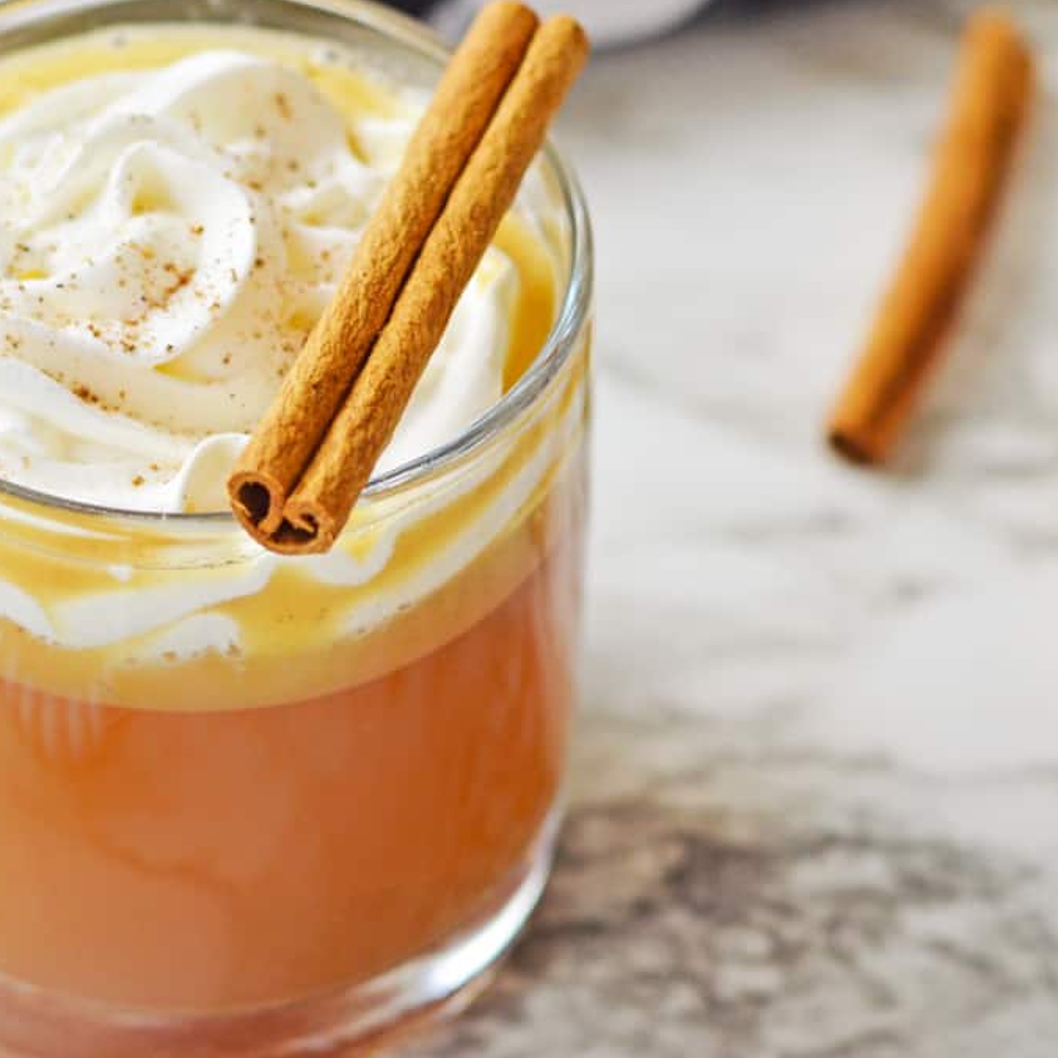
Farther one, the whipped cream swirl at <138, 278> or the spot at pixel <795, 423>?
The spot at pixel <795, 423>.
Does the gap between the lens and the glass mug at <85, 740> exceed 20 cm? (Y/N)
Y.
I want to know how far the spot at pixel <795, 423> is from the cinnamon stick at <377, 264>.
13.6 cm.
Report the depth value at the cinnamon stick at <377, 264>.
35.4 cm.
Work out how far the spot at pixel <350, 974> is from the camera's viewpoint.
38.2 cm.
